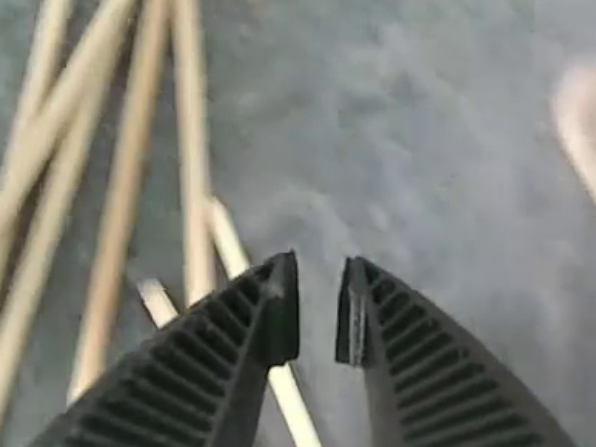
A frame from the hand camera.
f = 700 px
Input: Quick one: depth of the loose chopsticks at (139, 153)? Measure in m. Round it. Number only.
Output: 0.21
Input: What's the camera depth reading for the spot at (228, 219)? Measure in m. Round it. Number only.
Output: 0.20
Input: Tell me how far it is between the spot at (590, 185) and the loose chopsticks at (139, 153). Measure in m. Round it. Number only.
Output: 0.14
